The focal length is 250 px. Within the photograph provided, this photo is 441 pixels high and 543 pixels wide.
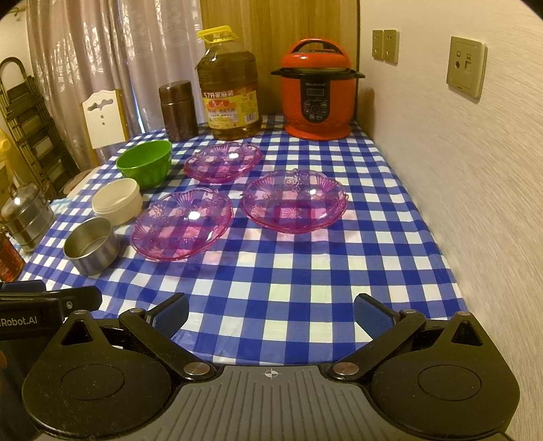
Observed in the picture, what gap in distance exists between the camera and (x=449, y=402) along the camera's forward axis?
37 millimetres

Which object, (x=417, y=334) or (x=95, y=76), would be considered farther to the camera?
(x=95, y=76)

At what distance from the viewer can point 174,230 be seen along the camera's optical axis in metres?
0.436

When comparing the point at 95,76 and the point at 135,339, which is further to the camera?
the point at 95,76

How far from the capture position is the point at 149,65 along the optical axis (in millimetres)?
1324

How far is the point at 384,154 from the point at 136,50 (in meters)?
1.721

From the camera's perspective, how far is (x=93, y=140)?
1.376 m

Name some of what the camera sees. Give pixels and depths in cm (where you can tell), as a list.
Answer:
- curtain [119, 51]: 116.9 cm
- white chair [104, 117]: 128.0 cm
- wall [475, 170]: 25.4 cm
- table [390, 237]: 38.5 cm
- stacked steel food carrier [27, 214]

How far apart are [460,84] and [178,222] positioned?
52.4 cm

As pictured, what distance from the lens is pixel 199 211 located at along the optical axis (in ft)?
1.539

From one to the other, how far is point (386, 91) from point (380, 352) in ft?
2.165

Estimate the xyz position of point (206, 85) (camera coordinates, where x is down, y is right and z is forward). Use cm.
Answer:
(-41.3, -17.8, 59.9)

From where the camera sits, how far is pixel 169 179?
22.75 inches

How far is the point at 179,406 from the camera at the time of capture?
4.3 cm

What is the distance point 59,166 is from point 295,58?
2.392 m

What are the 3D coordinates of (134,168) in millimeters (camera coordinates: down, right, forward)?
(-145, -295, 483)

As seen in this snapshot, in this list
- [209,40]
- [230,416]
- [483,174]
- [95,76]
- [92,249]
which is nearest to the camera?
[230,416]

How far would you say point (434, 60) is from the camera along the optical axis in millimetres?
285
